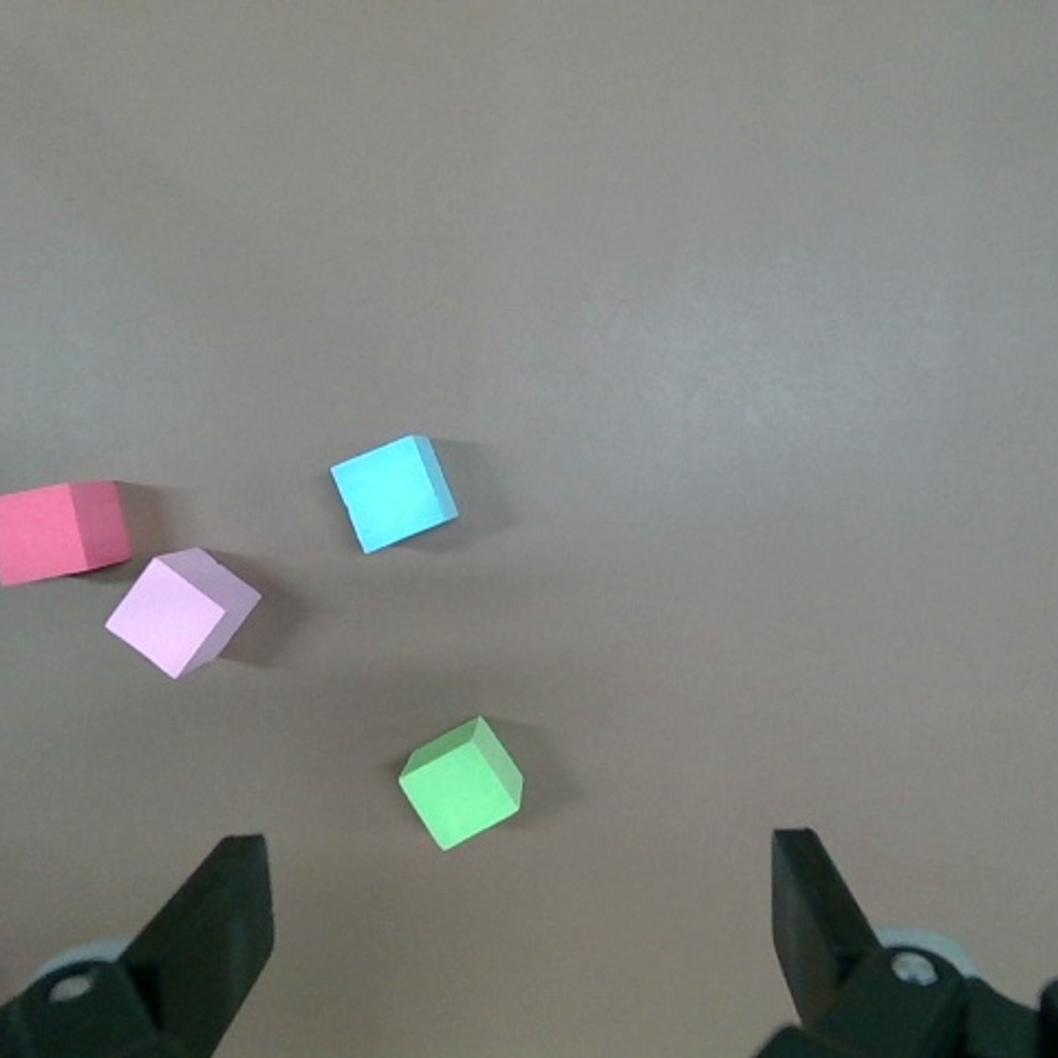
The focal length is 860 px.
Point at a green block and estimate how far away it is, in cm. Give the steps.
Location: (459, 781)
Edge pixels: (417, 807), (510, 757)
Size in pixels = √((510 - 417)² + (807 - 757)²) = 106 px
Physical size ≈ 7.3 cm
Depth = focal length · physical size / size in pixels = 860 · 7.3 / 106 = 59.2 cm
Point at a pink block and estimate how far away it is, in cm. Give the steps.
Location: (186, 605)
Edge pixels: (148, 657), (217, 565)
Size in pixels = √((217 - 148)² + (657 - 565)²) = 115 px
Physical size ≈ 7.6 cm
Depth = focal length · physical size / size in pixels = 860 · 7.6 / 115 = 56.8 cm
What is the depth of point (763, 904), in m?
0.643
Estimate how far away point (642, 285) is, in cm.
60.2
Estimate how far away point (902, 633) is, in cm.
62.3
